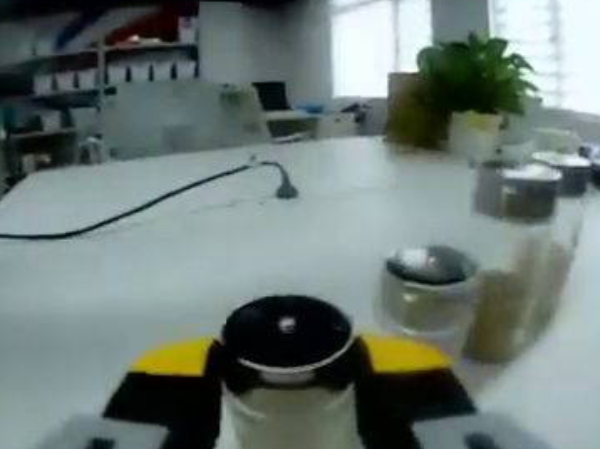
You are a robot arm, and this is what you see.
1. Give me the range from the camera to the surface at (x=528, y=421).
0.14 metres
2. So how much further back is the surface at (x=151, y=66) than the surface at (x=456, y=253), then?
4.14 metres
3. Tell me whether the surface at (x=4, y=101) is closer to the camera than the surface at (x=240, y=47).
Yep
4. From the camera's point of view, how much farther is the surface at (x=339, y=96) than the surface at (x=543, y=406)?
4.13 metres
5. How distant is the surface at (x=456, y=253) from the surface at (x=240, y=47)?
5.50 metres
